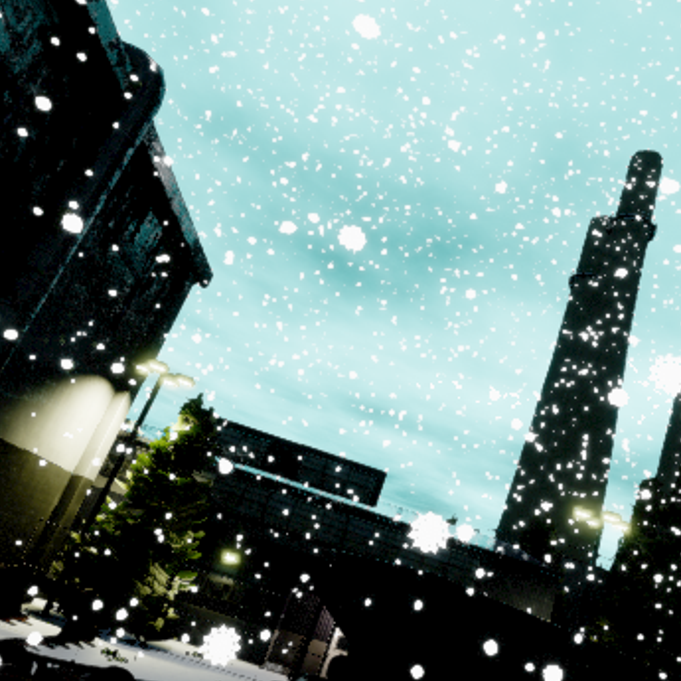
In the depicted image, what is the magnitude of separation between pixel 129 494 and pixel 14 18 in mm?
15667

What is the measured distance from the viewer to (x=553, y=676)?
3537 mm

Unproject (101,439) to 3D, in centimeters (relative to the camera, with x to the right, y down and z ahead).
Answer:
(-947, 429, 2788)

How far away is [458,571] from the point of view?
28807 mm

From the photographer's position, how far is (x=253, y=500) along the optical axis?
30.4 metres

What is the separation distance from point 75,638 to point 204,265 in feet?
54.1

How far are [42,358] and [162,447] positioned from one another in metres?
6.15

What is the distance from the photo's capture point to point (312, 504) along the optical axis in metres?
30.1

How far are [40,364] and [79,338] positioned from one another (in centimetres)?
210

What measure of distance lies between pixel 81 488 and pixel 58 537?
80.2 inches

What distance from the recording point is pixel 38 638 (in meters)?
5.40

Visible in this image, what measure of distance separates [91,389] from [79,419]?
4.00ft

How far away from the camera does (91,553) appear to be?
25.4m

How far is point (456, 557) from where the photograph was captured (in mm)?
29061

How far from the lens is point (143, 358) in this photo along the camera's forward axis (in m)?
29.3

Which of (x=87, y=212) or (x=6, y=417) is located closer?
(x=87, y=212)

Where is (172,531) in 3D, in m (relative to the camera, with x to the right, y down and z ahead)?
(-6.48, 7.88, 26.42)

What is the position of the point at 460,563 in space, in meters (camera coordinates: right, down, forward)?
(5.86, 10.83, 28.94)

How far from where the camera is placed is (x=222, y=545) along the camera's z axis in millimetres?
29435
